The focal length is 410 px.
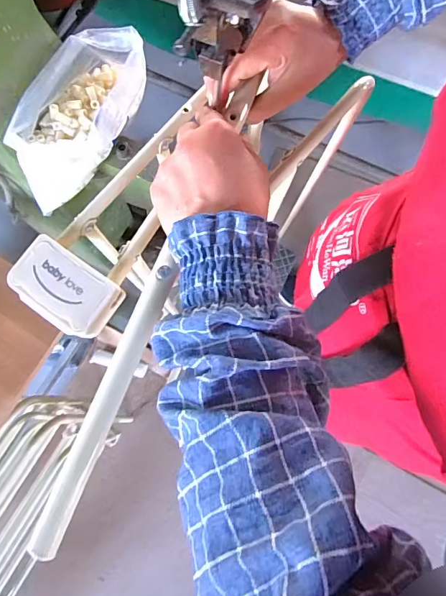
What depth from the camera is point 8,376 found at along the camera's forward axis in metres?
0.560

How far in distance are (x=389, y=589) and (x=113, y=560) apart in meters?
1.203

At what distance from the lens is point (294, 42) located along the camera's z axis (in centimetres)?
28.7

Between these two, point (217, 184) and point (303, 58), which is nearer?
point (217, 184)

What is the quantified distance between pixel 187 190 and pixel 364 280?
0.186m

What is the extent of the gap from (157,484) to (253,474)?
1.127 metres

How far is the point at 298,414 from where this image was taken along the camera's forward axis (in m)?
0.229

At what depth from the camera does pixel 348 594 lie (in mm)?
188

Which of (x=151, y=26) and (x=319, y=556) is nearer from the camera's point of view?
(x=319, y=556)

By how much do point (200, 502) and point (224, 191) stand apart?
0.577 ft

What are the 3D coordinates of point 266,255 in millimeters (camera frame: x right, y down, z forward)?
(26, -31, 264)

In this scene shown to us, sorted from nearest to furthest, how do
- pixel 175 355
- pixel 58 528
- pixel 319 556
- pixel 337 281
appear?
pixel 319 556
pixel 175 355
pixel 58 528
pixel 337 281

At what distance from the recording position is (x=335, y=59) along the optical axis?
1.051 feet

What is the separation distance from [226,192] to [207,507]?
6.96 inches

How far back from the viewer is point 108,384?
12.08 inches

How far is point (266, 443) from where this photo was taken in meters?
0.215

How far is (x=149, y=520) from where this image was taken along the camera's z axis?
122.3 cm

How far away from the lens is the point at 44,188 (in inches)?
19.89

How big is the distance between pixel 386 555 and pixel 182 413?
4.29 inches

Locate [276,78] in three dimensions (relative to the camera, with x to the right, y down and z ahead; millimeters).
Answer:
(42, -184, 316)

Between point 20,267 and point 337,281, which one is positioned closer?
point 20,267

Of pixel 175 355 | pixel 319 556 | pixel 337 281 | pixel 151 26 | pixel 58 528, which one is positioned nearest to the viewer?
pixel 319 556

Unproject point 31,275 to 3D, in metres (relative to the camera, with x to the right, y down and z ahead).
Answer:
(-0.158, -0.023, 0.326)
